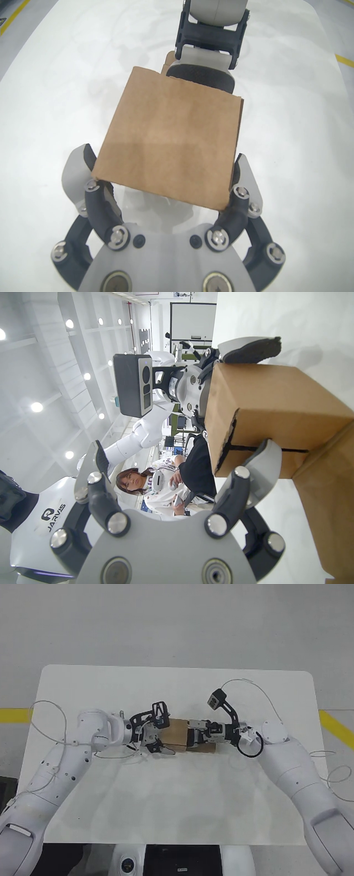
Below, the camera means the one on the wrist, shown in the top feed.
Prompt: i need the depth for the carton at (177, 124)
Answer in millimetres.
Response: 83 mm

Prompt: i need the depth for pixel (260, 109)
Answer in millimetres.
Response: 187 mm

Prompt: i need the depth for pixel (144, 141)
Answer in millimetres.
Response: 78 mm

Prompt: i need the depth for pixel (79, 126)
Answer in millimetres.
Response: 162 mm

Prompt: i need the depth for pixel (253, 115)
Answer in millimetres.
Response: 184 mm

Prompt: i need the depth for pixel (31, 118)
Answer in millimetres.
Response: 159 mm

